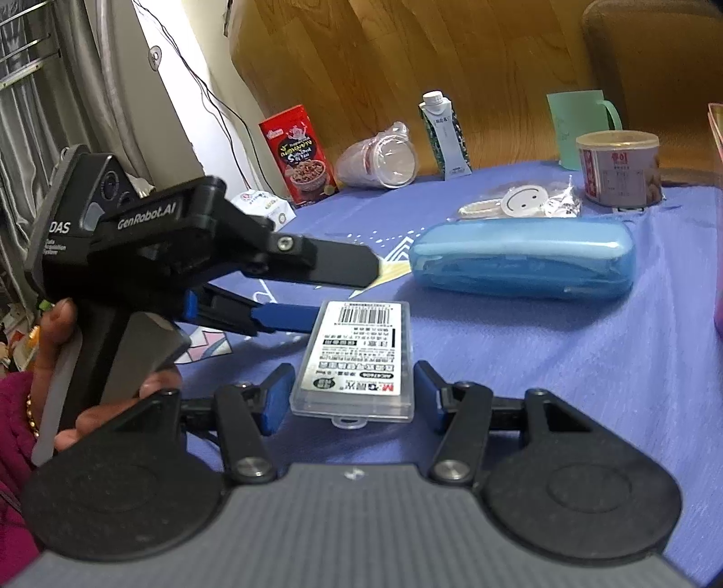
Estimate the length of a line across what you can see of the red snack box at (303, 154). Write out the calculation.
Real size ≈ 8.9 cm
Opposite edges: (278, 166), (321, 146)
Apparent size = √((321 − 278)² + (166 − 146)²) = 47 px
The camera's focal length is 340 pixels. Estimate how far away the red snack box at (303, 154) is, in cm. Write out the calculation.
Distance = focal length × real size ÷ apparent size = 340 × 8.9 ÷ 47 = 64.4 cm
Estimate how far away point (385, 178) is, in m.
0.50
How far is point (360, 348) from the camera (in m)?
0.14
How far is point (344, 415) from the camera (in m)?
0.11
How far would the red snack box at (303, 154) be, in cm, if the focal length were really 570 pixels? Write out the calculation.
Distance = focal length × real size ÷ apparent size = 570 × 8.9 ÷ 47 = 107.9 cm
